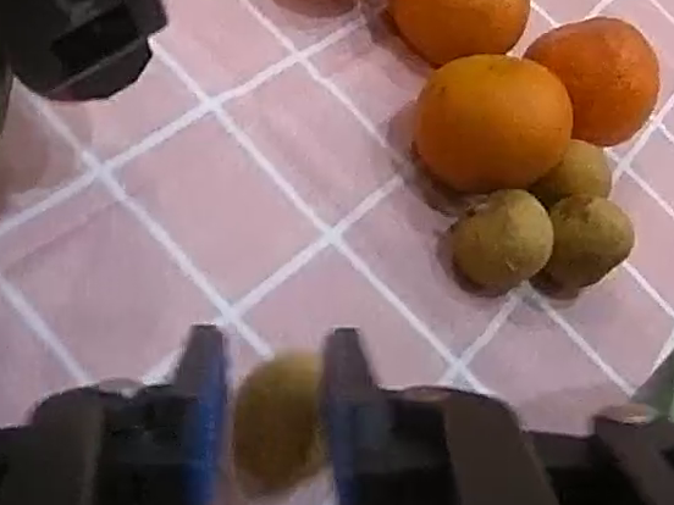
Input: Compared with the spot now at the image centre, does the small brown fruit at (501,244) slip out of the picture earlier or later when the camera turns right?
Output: later
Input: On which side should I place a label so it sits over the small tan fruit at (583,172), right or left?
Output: right
